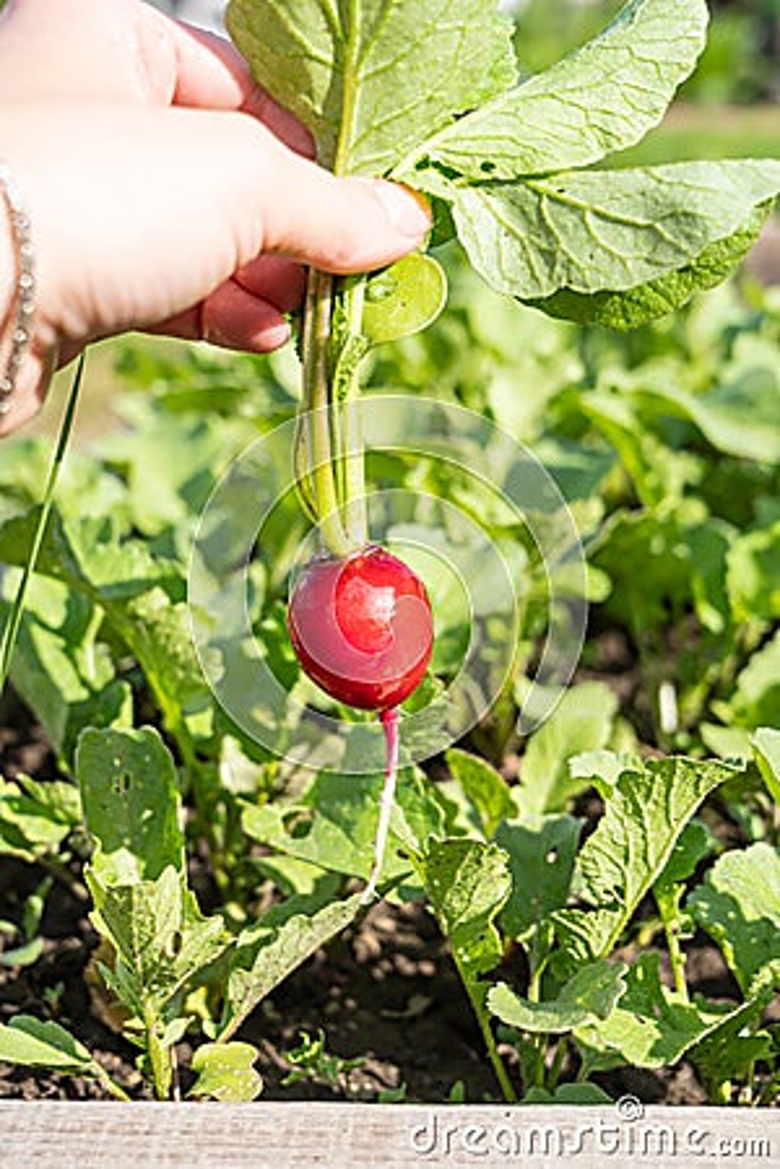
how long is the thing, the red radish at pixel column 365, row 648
about 6.8 centimeters
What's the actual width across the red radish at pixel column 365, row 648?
about 2.7 centimeters
